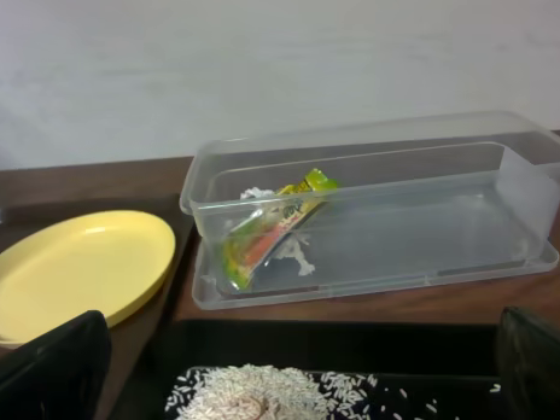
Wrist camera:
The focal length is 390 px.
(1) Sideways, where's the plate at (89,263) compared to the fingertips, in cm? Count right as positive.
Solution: -21.1
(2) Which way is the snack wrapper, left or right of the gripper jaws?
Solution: left
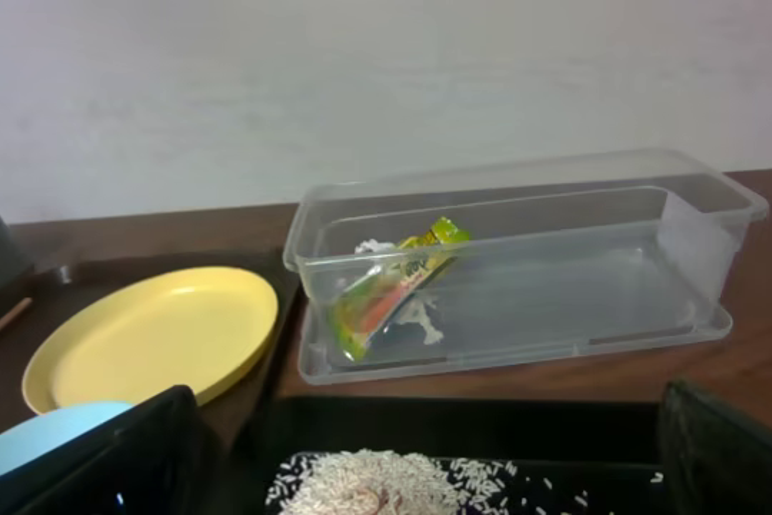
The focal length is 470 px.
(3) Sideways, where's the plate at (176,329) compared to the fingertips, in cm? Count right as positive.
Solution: -21.1
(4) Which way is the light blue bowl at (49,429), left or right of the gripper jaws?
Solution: left
